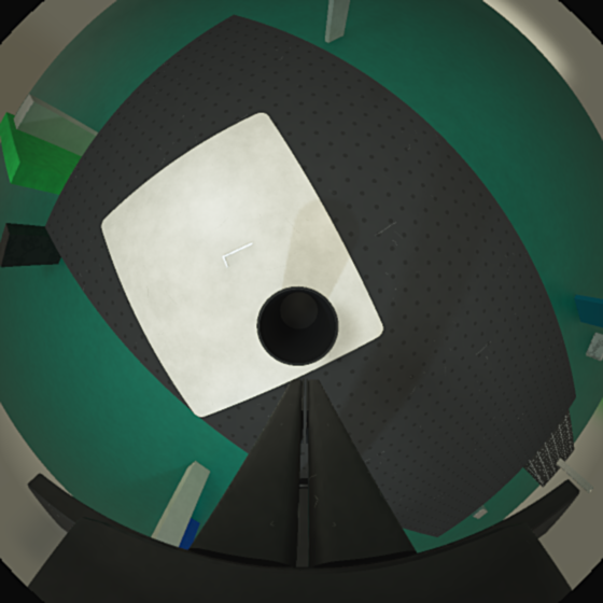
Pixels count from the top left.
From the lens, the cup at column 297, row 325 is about 344mm away.
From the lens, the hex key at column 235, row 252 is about 333mm away.
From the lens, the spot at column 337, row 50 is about 995mm away.
